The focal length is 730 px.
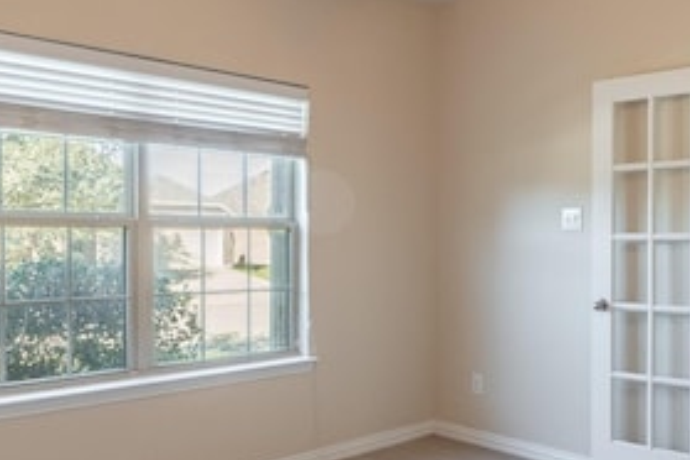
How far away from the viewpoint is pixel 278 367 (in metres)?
3.94

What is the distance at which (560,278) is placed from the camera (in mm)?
3983

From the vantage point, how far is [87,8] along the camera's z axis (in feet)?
11.0

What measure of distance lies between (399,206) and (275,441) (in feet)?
5.16

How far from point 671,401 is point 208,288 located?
2387 mm

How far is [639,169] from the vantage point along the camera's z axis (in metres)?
3.55

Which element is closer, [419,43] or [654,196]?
[654,196]

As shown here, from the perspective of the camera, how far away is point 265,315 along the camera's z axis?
405cm

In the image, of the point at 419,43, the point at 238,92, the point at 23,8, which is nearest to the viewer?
the point at 23,8

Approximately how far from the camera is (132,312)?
3.56 m

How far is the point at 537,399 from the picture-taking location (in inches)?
161

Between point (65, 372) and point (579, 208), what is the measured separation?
106 inches

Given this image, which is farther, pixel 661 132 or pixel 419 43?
pixel 419 43

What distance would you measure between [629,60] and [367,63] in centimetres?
151

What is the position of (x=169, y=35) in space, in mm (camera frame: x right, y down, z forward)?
(-815, -918, 3587)

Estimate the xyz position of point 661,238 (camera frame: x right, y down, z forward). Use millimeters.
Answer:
(1564, 44, 3446)

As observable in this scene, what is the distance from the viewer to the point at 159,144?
359 centimetres

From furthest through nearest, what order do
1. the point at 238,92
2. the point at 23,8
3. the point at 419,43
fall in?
the point at 419,43
the point at 238,92
the point at 23,8

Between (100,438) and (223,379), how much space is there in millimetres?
641

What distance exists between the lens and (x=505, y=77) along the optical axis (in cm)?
429

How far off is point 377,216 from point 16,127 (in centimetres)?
200

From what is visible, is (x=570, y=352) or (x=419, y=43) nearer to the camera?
(x=570, y=352)

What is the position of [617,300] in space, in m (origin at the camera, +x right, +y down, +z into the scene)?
(1.41, 0.37, 3.62)
